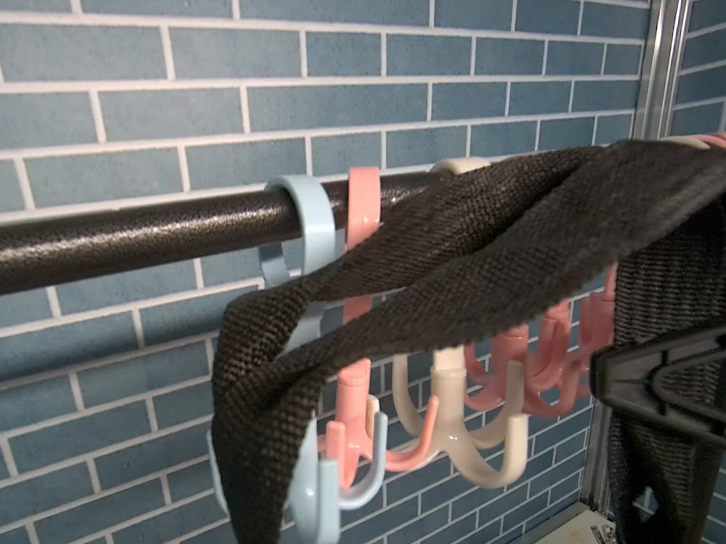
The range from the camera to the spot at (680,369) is 15.0 cm.
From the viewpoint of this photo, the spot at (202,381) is 38.6 cm away.
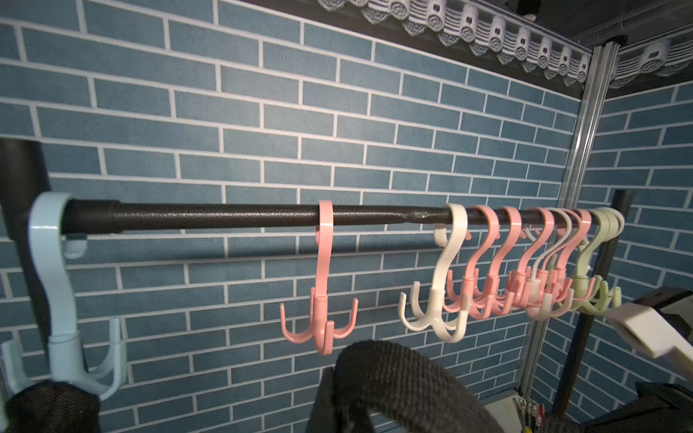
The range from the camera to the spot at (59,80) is 30.7 cm.
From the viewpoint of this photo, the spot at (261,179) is 41.4 cm away.
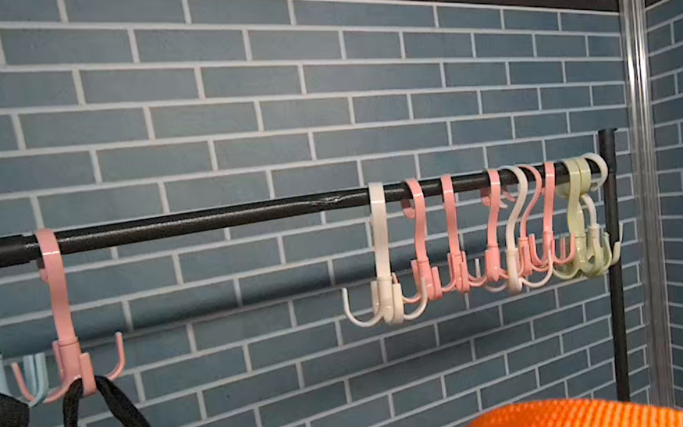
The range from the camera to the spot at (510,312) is 86.1 cm.
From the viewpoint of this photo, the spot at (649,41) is 90.6 cm away.
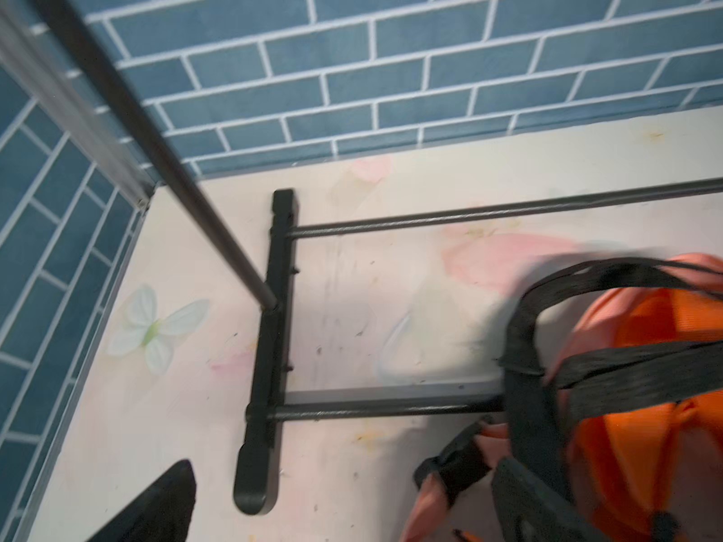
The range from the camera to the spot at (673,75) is 40.5 cm.
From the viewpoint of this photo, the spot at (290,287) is 30.6 cm away.
